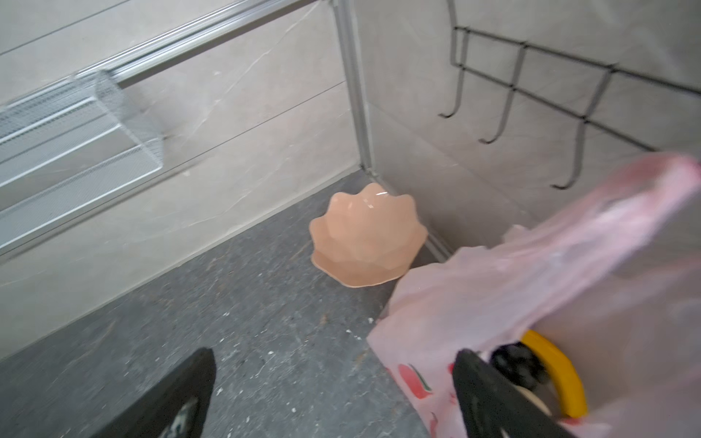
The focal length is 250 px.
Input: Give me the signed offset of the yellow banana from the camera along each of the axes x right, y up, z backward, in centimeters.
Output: 31.0, -18.7, -33.0
